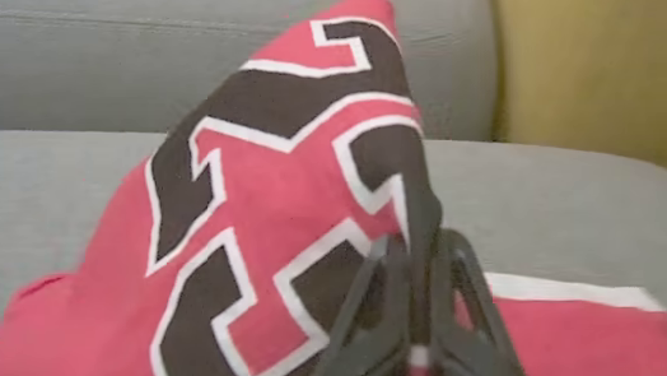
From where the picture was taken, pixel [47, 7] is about 48.1 centimetres away.
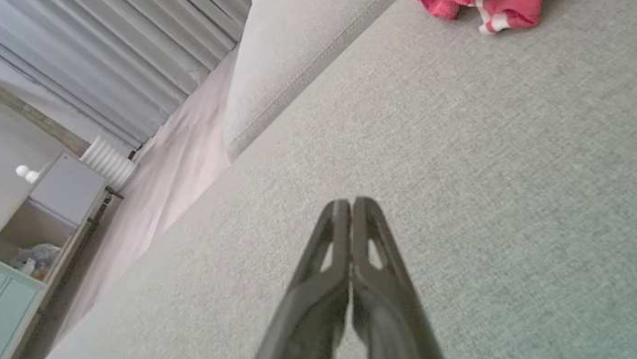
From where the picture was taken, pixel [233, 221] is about 35.6 centimetres away.
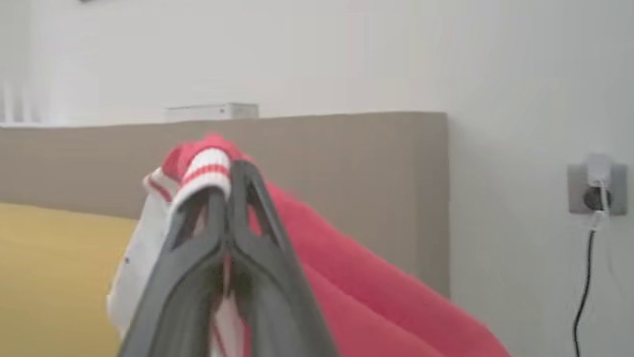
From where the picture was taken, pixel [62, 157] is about 119.9 centimetres away.
